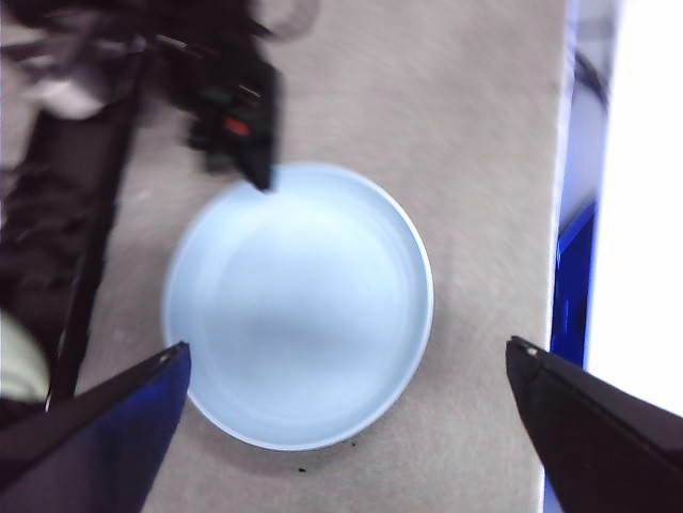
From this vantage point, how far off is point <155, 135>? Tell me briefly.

Roughly 45.0 cm.

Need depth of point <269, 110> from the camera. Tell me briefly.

The depth is 35.0 cm.

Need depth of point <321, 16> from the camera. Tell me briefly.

It's about 41.9 cm away.

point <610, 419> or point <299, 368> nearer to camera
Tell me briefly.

point <610, 419>

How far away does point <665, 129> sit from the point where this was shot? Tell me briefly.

Depth: 32.0 cm.

